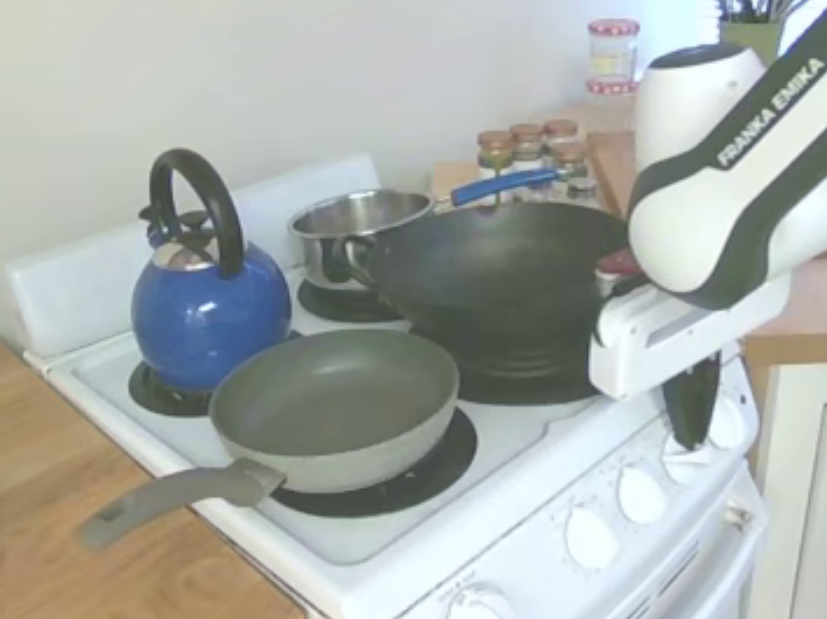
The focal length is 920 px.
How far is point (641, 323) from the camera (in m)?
0.688
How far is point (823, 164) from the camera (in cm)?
47.6
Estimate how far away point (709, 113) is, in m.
0.629
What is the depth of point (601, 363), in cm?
70.6
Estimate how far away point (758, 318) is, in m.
0.765
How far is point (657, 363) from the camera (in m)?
0.714
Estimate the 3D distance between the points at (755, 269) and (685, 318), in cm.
19.0
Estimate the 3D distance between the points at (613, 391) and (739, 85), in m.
0.245
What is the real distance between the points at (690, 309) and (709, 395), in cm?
10.3
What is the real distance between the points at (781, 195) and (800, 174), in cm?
1.7
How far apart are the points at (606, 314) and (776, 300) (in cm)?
18.4
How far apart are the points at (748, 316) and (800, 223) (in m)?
0.226
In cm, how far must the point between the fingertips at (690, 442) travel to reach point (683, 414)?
4.3
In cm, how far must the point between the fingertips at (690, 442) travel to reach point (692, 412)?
4.7
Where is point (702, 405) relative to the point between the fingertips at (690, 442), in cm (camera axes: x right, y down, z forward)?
0.0, -3.8, -2.8
